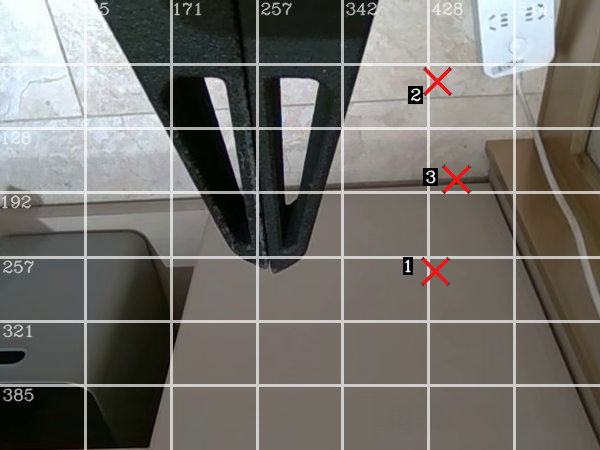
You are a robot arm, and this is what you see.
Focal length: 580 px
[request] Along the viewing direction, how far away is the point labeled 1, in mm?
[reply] 679
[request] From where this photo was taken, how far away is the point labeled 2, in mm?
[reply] 763
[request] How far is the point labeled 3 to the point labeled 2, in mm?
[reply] 158
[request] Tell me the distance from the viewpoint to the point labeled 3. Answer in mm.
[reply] 847
